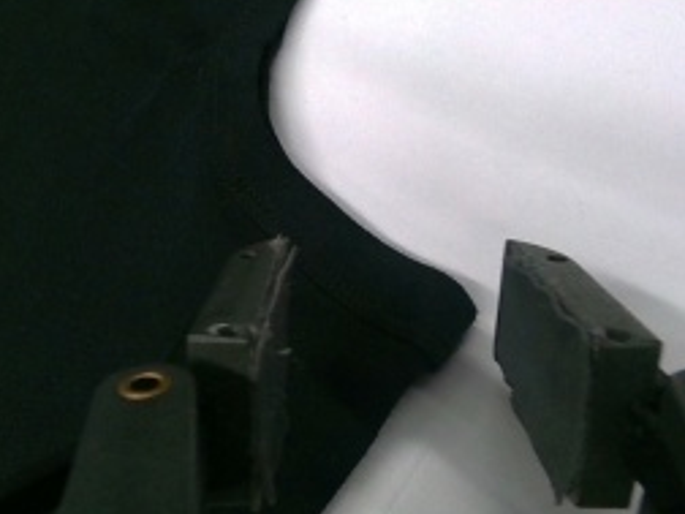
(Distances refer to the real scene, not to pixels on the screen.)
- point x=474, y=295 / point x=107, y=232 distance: 92 mm
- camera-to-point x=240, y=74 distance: 161 mm
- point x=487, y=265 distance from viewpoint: 129 mm
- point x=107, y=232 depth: 150 mm
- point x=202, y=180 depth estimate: 150 mm
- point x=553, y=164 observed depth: 135 mm
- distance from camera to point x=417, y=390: 121 mm
